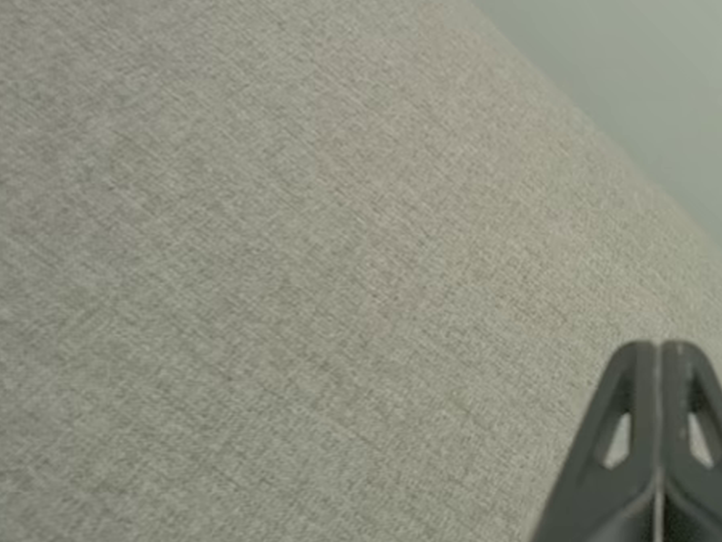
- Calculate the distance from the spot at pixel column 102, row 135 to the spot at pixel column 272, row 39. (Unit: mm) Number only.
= 86
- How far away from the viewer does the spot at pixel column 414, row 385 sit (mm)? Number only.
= 229
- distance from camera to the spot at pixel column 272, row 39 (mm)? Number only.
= 296
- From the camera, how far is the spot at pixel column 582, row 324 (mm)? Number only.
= 285
